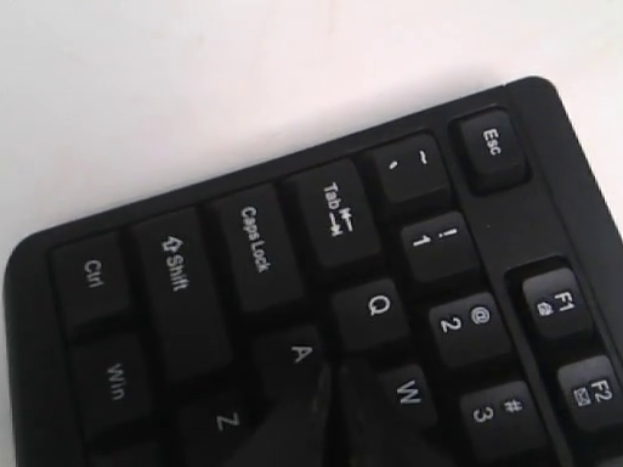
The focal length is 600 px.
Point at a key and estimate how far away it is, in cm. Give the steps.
Position in the image: (194, 345)
Edge pixels: (162, 216), (201, 373)
Apparent span = sqrt((201 - 162)**2 + (373 - 216)**2) = 162 px
Actual span ~ 3.7 cm
Depth = focal length * actual span / apparent span = 600 * 3.7 / 162 = 13.7 cm
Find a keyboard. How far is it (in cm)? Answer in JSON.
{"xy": [437, 246], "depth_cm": 13.1}
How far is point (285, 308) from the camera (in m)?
0.130
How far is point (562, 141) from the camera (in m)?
0.136
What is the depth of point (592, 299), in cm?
12.6
